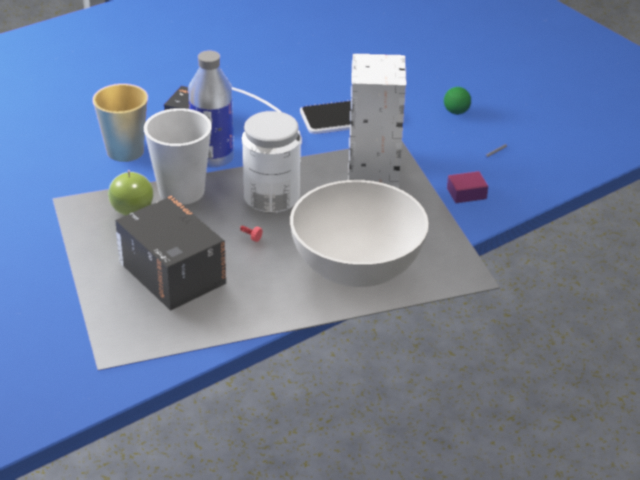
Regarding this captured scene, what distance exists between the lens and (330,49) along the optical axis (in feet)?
6.802

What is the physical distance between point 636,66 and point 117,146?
0.857 meters

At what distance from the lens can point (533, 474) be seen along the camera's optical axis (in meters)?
2.532

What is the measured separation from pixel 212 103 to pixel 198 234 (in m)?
0.251

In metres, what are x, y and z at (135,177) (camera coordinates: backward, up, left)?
(-1.683, 0.084, 0.247)

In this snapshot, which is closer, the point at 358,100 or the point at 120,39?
the point at 358,100

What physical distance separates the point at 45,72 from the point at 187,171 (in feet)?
1.447

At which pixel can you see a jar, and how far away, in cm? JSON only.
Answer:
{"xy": [271, 162], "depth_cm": 165.8}

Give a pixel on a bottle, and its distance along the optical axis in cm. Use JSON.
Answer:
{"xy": [214, 107], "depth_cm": 174.1}

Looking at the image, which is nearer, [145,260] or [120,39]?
[145,260]

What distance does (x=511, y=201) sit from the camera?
175.2 centimetres

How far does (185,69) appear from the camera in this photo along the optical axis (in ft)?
6.611

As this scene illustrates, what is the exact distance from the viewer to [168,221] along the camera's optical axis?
62.29 inches

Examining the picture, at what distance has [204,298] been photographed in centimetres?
157.6

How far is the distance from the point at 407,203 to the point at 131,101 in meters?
0.451

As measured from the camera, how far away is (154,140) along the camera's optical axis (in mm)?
1660

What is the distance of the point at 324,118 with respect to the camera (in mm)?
1894

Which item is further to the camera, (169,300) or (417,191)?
(417,191)

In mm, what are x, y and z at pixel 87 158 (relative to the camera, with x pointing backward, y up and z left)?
(-1815, 118, 335)
